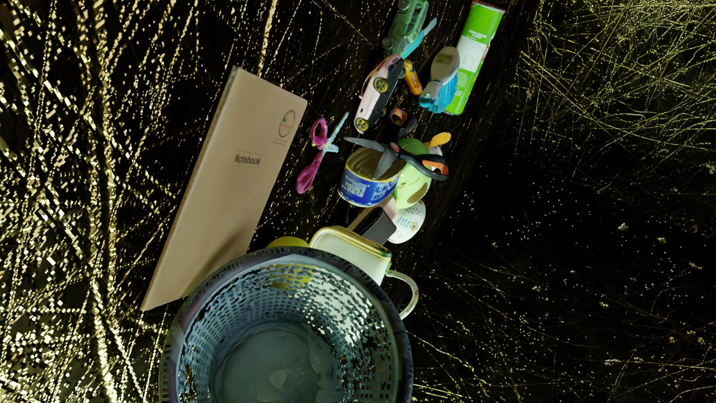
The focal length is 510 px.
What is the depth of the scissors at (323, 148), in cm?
62.5
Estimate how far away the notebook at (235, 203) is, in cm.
46.6
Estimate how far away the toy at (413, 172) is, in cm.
96.1
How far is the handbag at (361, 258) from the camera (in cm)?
77.5
